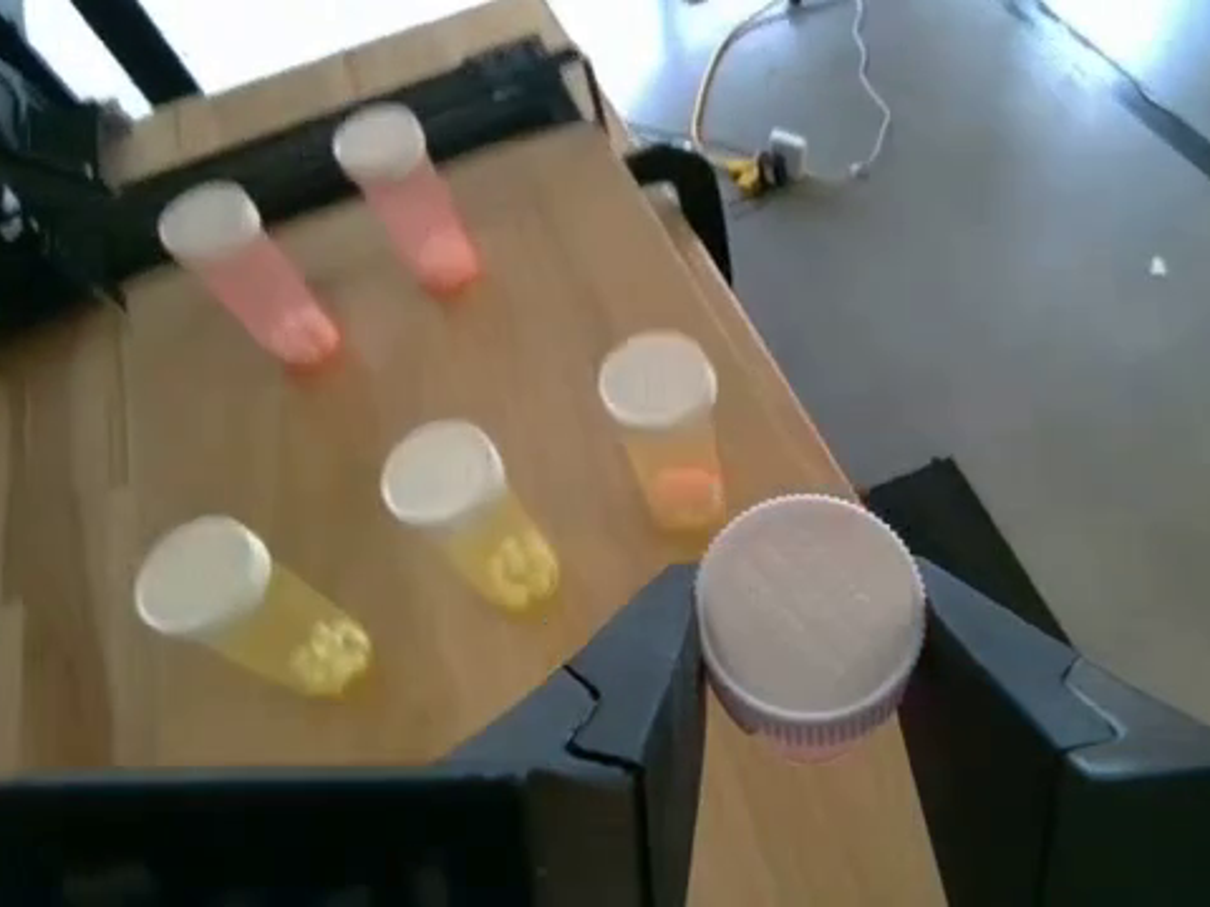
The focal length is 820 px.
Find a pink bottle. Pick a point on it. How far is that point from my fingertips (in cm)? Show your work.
Where the fingertips would meet: pixel (804, 591), depth ≈ 10.9 cm
Pink bottle: pixel (381, 147), depth ≈ 24.9 cm
Forward = object depth − fingertip depth = 24.9 − 10.9 = 14.0 cm
Right of the fingertips ≈ -11.6 cm
Down from the fingertips ≈ -11.2 cm
Distance = √(forward² + right² + down²) = √(14.0² + (-11.6)² + (-11.2)²) = 21.4 cm
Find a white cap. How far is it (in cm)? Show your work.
Position in the image: (661, 381)
Edge pixels: (605, 405), (704, 356)
Span in the image = √((704 − 605)² + (405 − 356)²) = 110 px
True span ≈ 2.7 cm
Distance from the camera = focal length × true span ÷ span in the image = 820 × 2.7 ÷ 110 = 20.1 cm
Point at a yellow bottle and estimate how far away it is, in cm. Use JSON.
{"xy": [447, 495], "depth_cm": 18.3}
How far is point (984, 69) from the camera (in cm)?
187.9
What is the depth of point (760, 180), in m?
1.74
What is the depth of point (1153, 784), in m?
0.05
